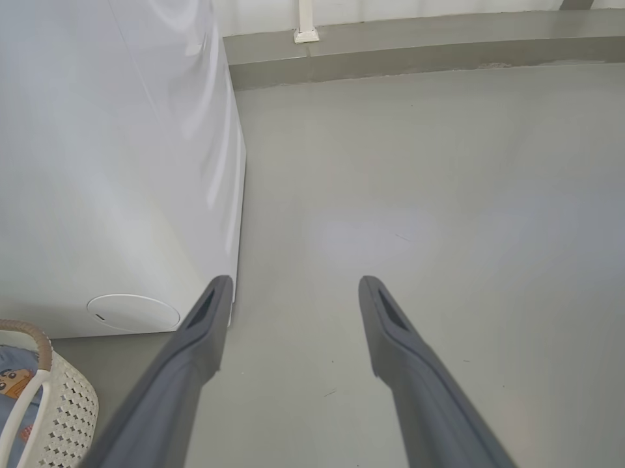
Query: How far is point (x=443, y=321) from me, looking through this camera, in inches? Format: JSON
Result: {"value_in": 17}
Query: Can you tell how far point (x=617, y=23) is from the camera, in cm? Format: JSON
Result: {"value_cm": 90}
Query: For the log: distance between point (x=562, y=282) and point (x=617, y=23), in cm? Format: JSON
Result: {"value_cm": 93}
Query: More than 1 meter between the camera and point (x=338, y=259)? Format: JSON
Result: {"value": false}
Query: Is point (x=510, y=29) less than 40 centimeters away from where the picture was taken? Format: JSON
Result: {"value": false}
